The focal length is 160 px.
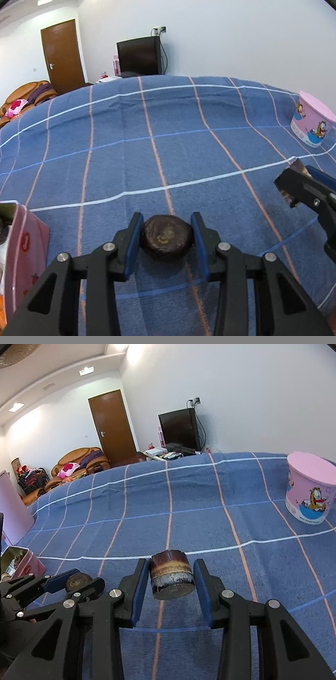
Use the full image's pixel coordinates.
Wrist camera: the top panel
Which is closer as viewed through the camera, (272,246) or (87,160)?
(272,246)

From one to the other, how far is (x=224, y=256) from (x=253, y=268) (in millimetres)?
18

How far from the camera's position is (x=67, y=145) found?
0.689 feet

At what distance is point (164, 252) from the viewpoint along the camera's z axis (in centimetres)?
8.8

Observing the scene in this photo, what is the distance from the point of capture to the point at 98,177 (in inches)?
6.59

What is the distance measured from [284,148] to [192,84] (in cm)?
18.6

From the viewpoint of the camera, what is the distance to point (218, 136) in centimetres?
22.1

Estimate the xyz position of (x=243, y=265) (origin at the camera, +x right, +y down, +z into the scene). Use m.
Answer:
(0.036, 0.046, 0.059)

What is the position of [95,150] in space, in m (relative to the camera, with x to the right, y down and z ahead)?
(-0.100, -0.025, 0.201)

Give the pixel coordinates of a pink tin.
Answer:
(27, 253)

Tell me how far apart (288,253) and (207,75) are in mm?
1298

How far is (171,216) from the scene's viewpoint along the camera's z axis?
10.8 cm

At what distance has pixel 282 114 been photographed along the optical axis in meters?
0.27

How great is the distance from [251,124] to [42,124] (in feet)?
1.25

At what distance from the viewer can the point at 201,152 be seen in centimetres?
19.5

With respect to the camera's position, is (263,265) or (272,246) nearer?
(263,265)

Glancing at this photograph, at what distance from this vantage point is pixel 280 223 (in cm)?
12.0

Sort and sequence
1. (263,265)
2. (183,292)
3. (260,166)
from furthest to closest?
(260,166), (183,292), (263,265)
